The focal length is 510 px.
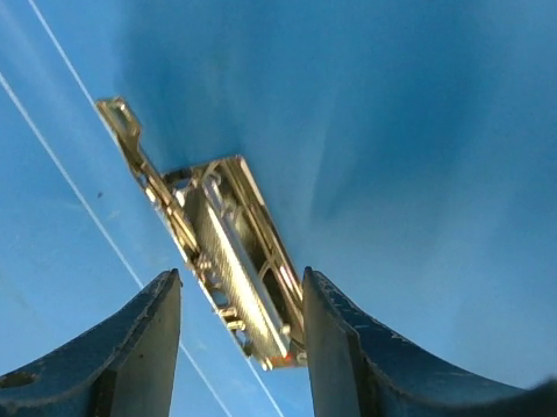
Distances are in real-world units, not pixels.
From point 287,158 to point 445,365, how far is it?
0.331 ft

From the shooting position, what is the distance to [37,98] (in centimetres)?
14.6

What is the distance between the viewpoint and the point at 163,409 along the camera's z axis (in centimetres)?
11.0

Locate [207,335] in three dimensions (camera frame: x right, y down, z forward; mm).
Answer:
(-29, 51, 201)

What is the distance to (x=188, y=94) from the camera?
0.16m

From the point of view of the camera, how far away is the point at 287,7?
5.89 inches

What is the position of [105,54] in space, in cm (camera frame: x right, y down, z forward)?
(-5.1, -4.5, 14.5)

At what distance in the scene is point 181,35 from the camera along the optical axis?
14.8 centimetres

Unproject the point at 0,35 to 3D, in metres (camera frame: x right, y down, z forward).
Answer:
(-0.078, -0.048, 0.136)

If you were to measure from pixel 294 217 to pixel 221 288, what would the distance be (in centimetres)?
3.7

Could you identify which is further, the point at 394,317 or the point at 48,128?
the point at 394,317

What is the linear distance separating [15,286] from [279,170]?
10.1 cm

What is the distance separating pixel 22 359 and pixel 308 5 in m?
0.16

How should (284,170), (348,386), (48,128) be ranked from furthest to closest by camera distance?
(284,170) > (48,128) > (348,386)

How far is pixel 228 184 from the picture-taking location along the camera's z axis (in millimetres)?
158

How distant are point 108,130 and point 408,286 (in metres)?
0.13

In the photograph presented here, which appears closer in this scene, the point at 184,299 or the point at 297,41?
the point at 297,41

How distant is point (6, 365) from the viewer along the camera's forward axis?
7.28 inches

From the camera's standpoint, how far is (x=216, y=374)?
0.21m

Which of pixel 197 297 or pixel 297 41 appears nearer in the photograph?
pixel 297 41

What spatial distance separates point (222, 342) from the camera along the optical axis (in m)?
0.20

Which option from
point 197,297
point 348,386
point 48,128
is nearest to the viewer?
point 348,386

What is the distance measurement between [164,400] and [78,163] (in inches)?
3.26
